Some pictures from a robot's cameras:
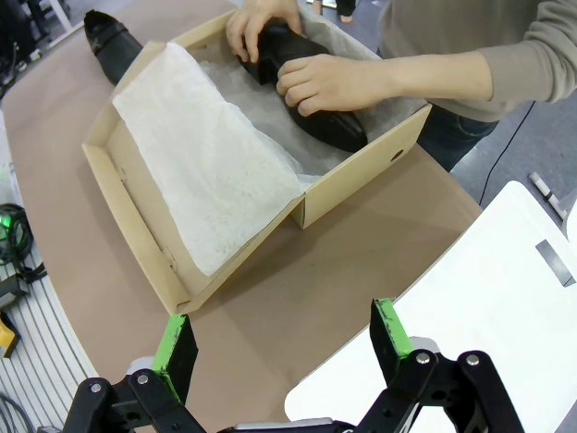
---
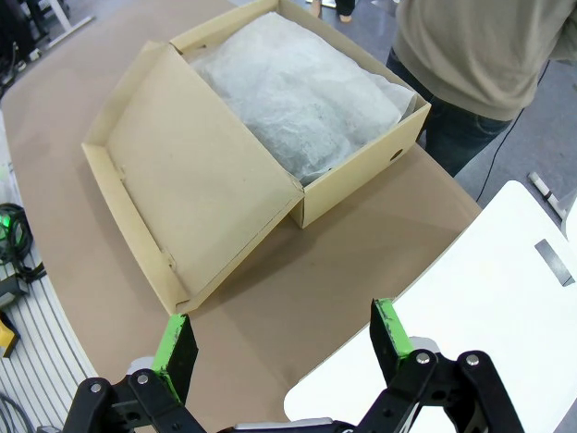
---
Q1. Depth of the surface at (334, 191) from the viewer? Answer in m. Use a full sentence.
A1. The distance between the lens and the surface at (334, 191) is 0.410 meters.

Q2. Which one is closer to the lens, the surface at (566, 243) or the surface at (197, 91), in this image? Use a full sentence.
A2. For the surface at (566, 243) versus the surface at (197, 91), closer to the camera is the surface at (566, 243).

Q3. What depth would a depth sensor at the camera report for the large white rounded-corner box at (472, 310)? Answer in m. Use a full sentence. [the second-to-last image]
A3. The large white rounded-corner box at (472, 310) is at a depth of 0.378 meters.

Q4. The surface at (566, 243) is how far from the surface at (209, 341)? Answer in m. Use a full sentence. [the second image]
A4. A string stretched from the surface at (209, 341) to the surface at (566, 243) would measure 0.456 meters.

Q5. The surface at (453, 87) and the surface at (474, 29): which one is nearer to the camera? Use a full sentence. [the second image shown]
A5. The nearer to the camera, of the surface at (453, 87) and the surface at (474, 29), is the surface at (474, 29).

